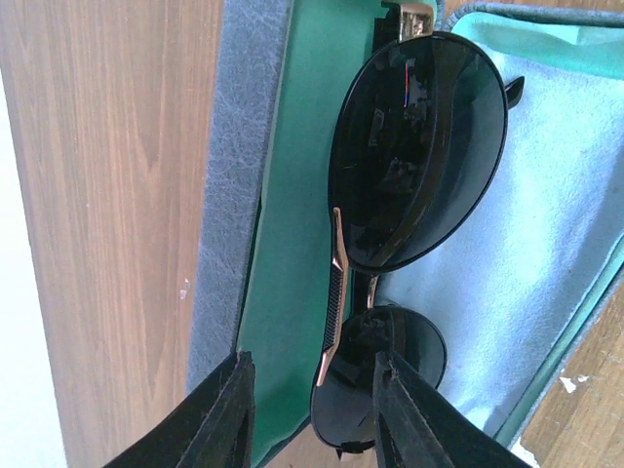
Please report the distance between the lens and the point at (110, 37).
228 millimeters.

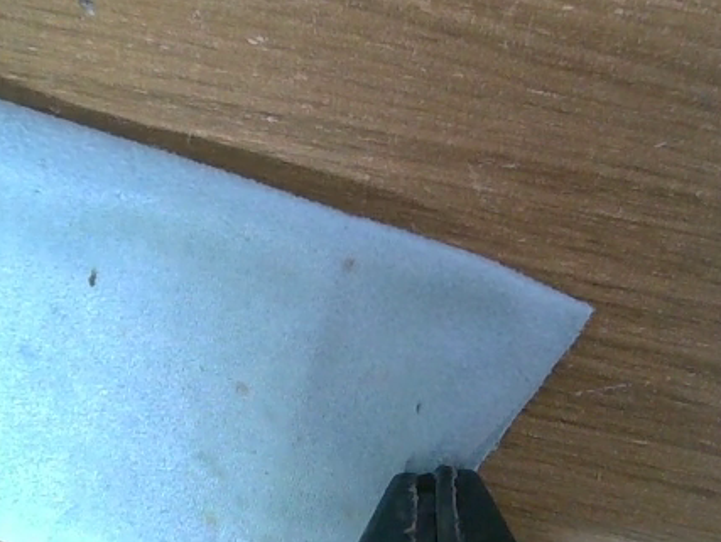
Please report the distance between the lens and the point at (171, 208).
88 millimeters.

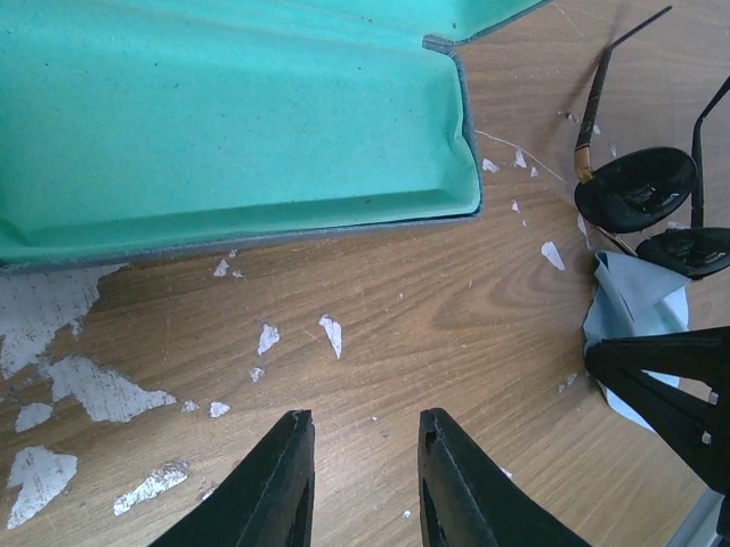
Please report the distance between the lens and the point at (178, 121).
128 millimeters.

